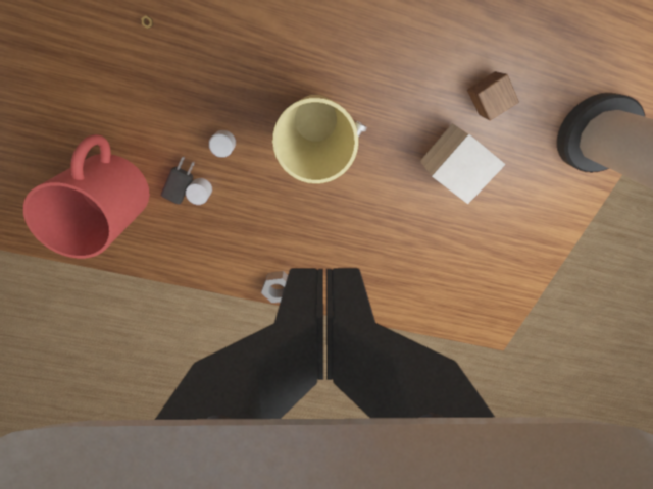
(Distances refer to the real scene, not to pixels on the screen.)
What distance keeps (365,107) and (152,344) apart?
149.8 centimetres

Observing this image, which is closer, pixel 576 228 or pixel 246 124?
pixel 246 124

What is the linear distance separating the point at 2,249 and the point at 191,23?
1.301ft

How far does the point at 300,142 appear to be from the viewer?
0.430m

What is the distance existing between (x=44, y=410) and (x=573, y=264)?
2.365 meters

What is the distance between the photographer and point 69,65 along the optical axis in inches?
16.08

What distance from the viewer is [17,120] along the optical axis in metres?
0.434

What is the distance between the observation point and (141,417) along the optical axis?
180.8 centimetres

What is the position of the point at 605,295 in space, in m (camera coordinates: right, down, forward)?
(1.110, 0.205, 1.521)

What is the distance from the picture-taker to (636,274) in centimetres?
147.4

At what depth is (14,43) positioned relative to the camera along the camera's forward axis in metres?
0.397

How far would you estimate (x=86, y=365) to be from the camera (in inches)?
64.37

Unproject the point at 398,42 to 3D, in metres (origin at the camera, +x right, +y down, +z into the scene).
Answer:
(0.076, -0.215, 0.405)

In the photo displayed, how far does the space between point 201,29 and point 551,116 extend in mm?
402

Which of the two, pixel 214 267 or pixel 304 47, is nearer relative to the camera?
pixel 304 47

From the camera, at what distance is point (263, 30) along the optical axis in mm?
397

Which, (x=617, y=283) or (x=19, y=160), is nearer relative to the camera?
(x=19, y=160)
